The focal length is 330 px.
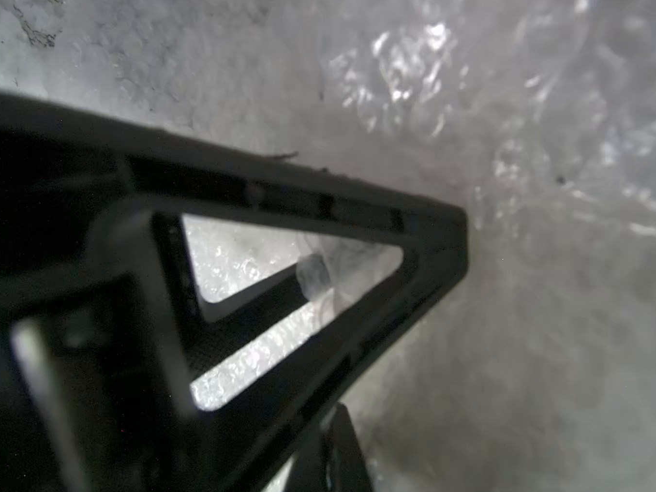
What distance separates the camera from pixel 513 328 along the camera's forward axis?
11.4 cm

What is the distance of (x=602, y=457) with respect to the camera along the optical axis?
0.108 metres

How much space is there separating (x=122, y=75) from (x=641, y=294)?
24.0 cm

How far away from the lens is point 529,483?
0.118m

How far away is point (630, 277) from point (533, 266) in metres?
0.025

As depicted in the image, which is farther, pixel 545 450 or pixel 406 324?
pixel 545 450

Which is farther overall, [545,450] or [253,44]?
[253,44]

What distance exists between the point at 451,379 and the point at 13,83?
30.9 centimetres

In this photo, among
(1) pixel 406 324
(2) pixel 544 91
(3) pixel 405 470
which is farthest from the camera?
(3) pixel 405 470

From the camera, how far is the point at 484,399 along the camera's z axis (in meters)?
0.121

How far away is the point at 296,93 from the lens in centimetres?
13.5

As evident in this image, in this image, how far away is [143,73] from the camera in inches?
6.59

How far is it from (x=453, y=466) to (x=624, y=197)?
0.107 m

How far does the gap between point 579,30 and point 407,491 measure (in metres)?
0.167

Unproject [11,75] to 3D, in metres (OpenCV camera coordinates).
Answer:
(-0.210, -0.105, 0.217)

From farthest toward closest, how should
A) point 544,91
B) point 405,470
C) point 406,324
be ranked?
point 405,470
point 544,91
point 406,324

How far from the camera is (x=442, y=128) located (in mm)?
114

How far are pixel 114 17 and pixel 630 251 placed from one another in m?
0.245

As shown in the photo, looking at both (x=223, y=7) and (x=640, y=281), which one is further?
(x=223, y=7)

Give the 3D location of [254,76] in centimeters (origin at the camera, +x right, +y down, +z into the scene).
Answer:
(-3.2, -6.9, 14.1)

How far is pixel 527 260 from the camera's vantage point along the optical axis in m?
0.109

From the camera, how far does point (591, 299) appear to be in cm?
10.3

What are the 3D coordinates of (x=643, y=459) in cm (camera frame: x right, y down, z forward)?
(10.0, 6.3, 10.3)
